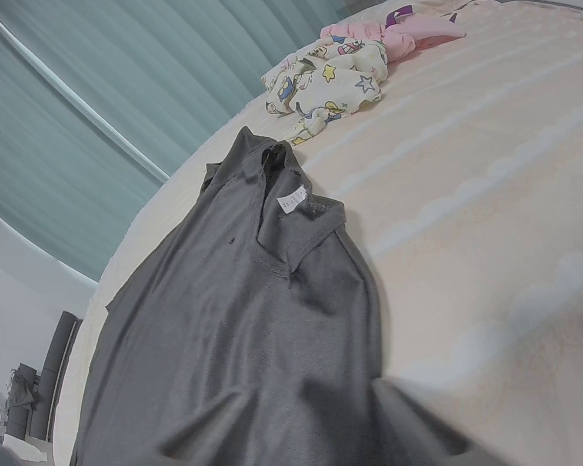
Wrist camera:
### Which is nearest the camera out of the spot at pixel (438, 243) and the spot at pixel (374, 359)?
the spot at pixel (374, 359)

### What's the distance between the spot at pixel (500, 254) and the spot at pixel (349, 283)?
8.0 cm

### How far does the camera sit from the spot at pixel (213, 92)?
134.7 cm

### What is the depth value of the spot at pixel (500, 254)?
8.3 cm

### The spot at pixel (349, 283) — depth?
11.7 cm

